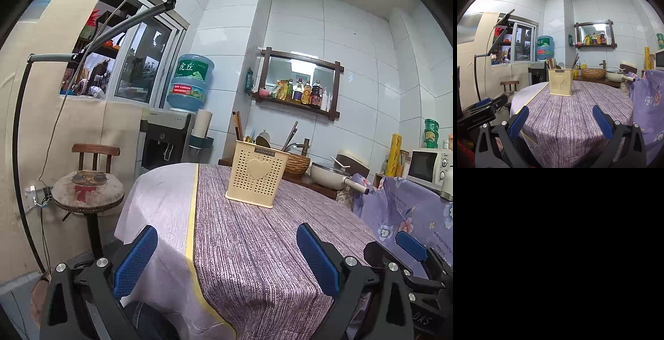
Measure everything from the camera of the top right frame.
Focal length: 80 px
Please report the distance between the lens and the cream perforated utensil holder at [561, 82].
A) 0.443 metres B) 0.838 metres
A)
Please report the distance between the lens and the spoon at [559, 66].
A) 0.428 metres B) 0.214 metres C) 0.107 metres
A)
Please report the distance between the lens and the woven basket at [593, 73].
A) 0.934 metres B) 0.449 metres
A)
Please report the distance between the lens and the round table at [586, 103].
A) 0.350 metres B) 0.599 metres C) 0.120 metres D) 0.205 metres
A)
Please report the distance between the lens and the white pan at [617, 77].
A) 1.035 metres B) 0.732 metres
B)
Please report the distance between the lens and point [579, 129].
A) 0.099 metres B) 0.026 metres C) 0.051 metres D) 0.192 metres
D)
